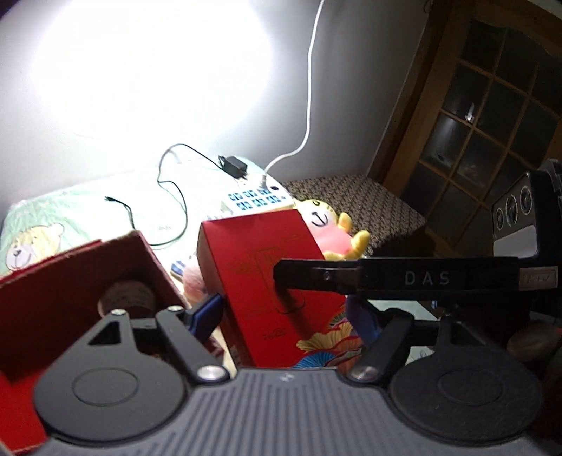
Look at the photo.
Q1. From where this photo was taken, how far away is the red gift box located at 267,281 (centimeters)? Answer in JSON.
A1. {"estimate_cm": 14.9}

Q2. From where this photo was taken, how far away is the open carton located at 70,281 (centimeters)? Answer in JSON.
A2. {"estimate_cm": 22.7}

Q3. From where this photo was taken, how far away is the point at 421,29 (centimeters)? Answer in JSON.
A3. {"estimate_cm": 96.1}

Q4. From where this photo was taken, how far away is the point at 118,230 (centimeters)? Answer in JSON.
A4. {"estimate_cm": 43.4}

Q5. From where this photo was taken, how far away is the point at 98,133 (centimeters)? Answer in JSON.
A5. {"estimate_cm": 47.0}

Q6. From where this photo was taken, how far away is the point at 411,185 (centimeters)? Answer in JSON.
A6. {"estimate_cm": 149.1}

